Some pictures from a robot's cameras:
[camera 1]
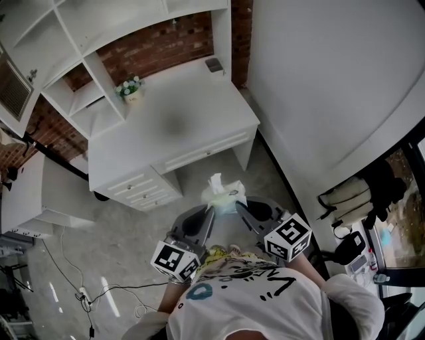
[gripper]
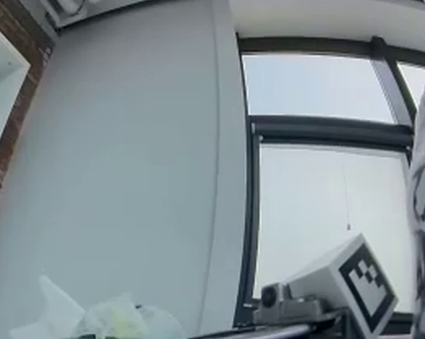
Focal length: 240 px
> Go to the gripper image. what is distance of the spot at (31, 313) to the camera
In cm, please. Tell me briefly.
I'd say 64.3 cm.
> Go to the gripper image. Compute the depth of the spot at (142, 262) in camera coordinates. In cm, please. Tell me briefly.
Estimated at 76.1 cm.
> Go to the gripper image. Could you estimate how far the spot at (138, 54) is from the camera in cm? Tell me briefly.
Looks like 125.6 cm.
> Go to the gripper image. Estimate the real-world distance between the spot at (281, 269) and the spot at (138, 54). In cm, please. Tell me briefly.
Looks like 123.4 cm.
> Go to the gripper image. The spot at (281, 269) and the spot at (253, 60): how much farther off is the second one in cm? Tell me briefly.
Around 54.8 cm, I think.
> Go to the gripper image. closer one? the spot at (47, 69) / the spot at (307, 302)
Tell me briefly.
It looks like the spot at (307, 302) is nearer.
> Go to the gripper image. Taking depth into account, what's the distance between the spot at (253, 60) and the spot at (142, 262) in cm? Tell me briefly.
Around 136.5 cm, point to point.
